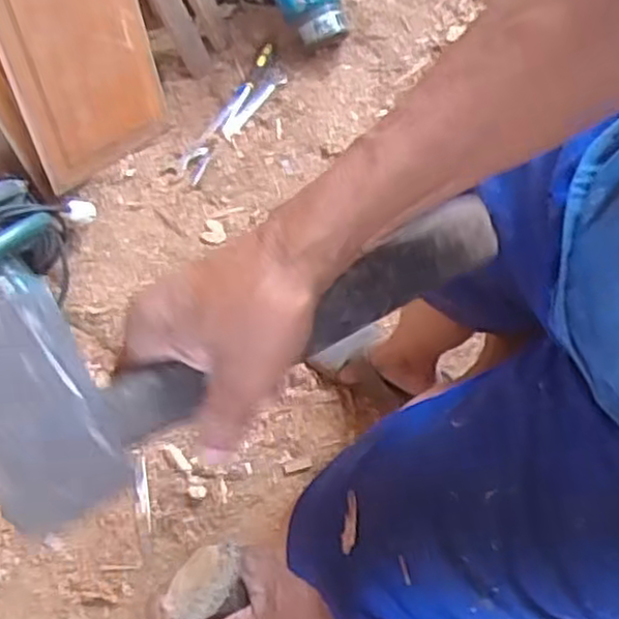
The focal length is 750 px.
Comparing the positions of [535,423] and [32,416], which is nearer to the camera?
[32,416]

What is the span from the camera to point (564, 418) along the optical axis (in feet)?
1.51

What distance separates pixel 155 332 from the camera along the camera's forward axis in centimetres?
37.0

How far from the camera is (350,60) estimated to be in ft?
4.89

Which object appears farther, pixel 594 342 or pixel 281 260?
pixel 594 342

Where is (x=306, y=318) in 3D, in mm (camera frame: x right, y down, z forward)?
(-1, 4, 360)

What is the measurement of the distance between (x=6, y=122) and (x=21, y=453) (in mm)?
983

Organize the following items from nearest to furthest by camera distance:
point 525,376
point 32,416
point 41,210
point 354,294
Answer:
1. point 32,416
2. point 354,294
3. point 525,376
4. point 41,210

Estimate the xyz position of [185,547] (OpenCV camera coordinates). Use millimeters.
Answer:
(-194, 373, 1188)

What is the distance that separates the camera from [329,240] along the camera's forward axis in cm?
36.0

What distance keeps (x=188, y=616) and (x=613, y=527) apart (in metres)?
0.24

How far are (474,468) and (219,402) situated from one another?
0.19 m

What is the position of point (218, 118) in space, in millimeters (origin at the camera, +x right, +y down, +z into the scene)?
(-169, -358, 1401)

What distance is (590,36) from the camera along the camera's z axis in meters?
0.35

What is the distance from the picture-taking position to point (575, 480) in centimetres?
44.5

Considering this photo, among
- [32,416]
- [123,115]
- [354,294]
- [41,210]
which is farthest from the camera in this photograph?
[123,115]

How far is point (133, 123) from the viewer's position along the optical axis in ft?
4.42

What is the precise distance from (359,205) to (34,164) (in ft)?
3.33

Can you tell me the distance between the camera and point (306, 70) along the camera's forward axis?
145.7cm

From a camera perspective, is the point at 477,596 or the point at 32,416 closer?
the point at 32,416

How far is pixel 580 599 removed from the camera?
1.447ft

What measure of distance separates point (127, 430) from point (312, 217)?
0.14 metres

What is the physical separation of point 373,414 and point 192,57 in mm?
758
